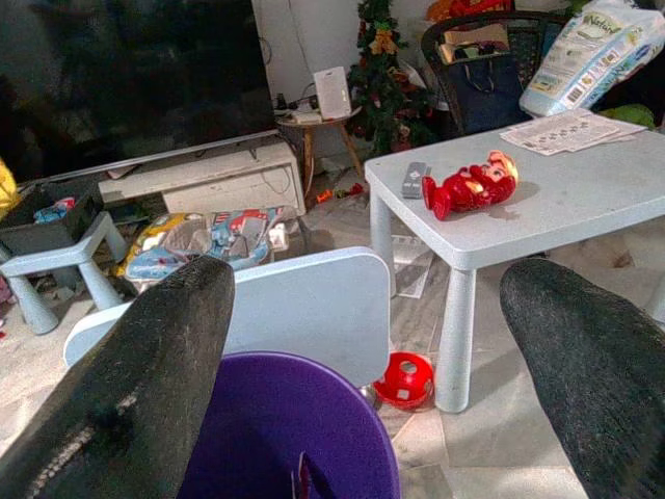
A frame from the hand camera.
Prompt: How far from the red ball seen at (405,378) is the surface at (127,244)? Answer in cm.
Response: about 113.5 cm

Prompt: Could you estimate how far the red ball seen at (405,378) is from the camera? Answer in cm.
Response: about 103.6 cm

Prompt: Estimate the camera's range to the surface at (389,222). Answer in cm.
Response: about 118.8 cm

